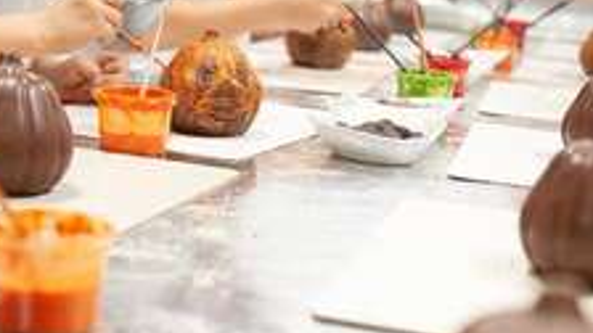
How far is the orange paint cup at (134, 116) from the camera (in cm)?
173.7
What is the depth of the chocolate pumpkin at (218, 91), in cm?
190.0
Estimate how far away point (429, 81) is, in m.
2.33
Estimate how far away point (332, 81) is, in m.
2.78
